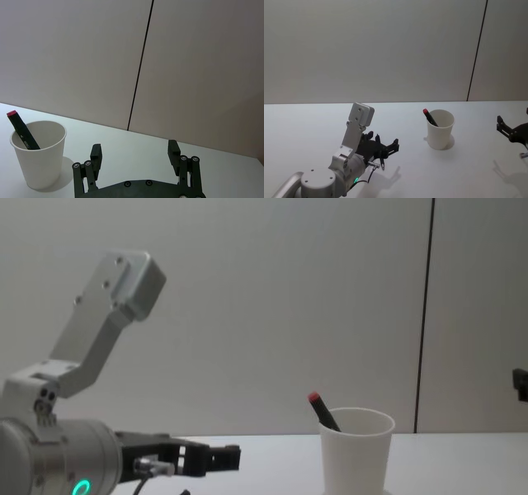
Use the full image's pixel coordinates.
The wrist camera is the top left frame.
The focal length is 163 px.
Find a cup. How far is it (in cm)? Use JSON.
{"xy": [39, 157], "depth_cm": 26.8}
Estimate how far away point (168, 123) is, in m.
0.50
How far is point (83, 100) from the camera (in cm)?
50.8
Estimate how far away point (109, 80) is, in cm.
46.6
